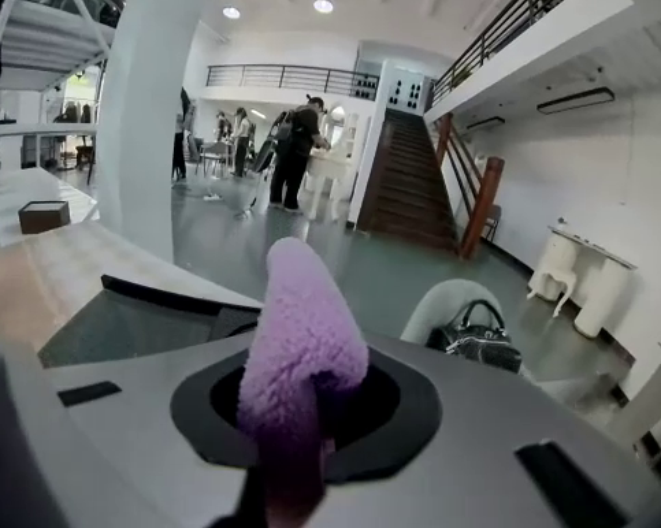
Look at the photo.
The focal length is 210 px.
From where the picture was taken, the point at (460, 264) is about 7 feet away.
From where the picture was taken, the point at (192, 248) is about 4 feet away.
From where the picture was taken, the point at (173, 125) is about 2 feet away.
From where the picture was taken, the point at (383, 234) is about 8 feet away.
